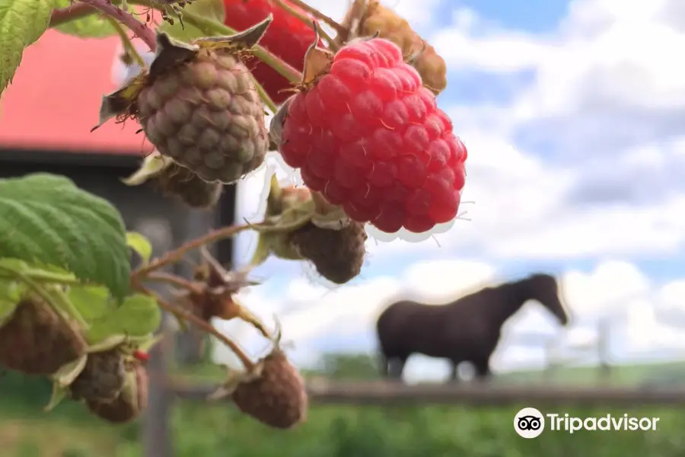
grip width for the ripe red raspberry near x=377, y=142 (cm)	1.8
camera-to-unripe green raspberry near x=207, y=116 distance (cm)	12.9
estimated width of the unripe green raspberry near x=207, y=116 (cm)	1.5
